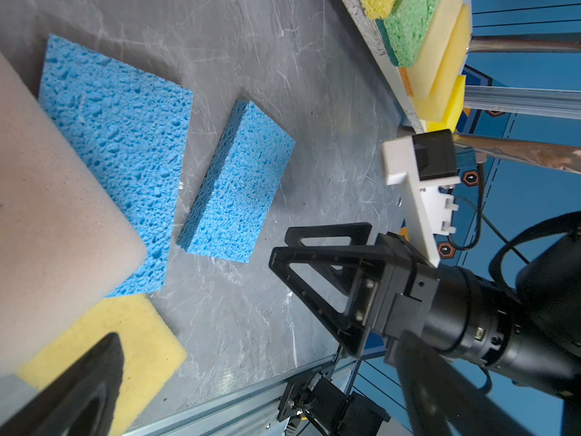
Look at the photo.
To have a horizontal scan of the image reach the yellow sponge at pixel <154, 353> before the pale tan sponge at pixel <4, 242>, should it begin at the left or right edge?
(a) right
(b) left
a
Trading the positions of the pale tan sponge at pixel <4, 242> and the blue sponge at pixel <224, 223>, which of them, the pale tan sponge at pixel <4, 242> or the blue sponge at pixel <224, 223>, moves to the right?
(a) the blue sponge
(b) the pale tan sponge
b
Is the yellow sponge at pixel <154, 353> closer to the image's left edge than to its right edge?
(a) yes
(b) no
a
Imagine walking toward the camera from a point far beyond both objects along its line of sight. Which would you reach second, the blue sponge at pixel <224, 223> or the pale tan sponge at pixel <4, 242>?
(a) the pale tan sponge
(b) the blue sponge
a
